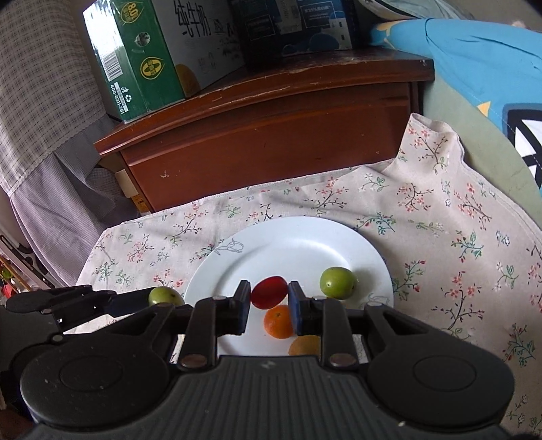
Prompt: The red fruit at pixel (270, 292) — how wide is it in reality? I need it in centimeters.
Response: 2.2cm.

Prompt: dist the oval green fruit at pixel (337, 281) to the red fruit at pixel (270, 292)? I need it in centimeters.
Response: 9.0cm.

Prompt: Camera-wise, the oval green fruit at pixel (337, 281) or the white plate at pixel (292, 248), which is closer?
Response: The oval green fruit.

